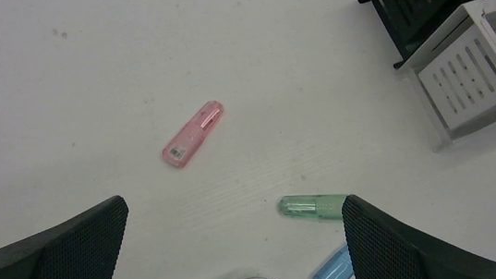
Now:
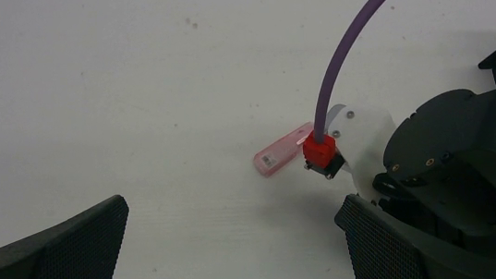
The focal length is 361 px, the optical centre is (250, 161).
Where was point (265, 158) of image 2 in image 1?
[173, 151]
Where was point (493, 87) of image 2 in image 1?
[378, 19]
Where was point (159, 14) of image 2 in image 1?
[21, 32]
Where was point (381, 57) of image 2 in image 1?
[264, 17]
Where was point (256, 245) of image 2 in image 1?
[189, 238]
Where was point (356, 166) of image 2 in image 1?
moved
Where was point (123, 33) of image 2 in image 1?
out of view
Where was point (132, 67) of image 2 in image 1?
[8, 97]
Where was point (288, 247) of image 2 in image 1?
[221, 230]
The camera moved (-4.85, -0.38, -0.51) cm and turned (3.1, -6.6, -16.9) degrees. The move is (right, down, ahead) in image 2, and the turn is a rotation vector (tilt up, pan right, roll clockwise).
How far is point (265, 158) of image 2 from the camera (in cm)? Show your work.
Match in image 1: (173, 151)
Lens distortion: small
Without the rotation = (173, 151) rotated by (-3.1, 6.6, 16.9) degrees = (218, 155)
Shift in x = 218 - 265 = -47 px
Pixels from centre = 218 - 250 = -32 px
Depth = (focal length × move right - pixels from centre × move ahead) / shift = (361 × (-4.85) - (-32) × (-0.51)) / (-47) = (-1750.85 - 16.32) / (-47) = -1767.17 / (-47) = 37.6 cm
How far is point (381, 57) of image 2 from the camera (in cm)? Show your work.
Match in image 1: (264, 17)
Lens distortion: small
Without the rotation = (264, 17) rotated by (-3.1, 6.6, 16.9) degrees = (343, 53)
Shift in x = 343 - 381 = -38 px
Pixels from centre = 343 - 250 = 93 px
Depth = (focal length × move right - pixels from centre × move ahead) / shift = (361 × (-4.85) - 93 × (-0.51)) / (-38) = (-1750.85 - (-47.43)) / (-38) = -1703.42 / (-38) = 44.8 cm
